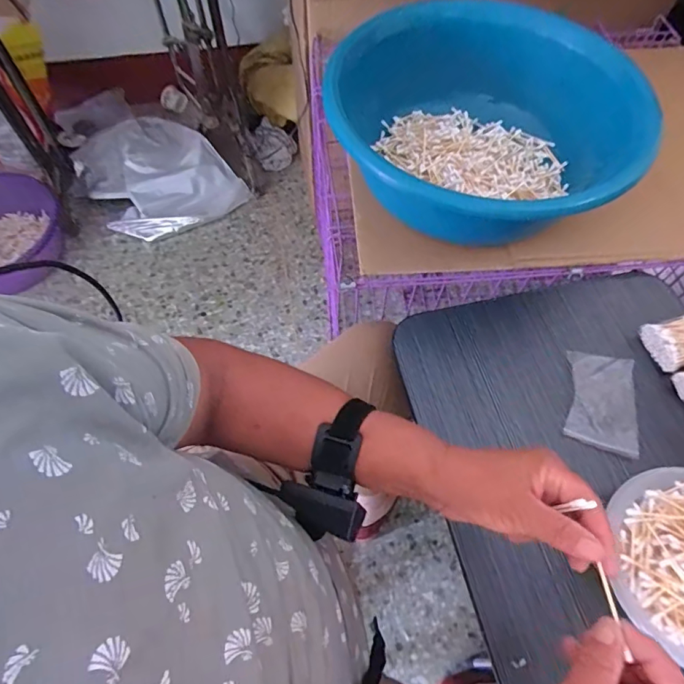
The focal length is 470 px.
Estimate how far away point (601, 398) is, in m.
0.54
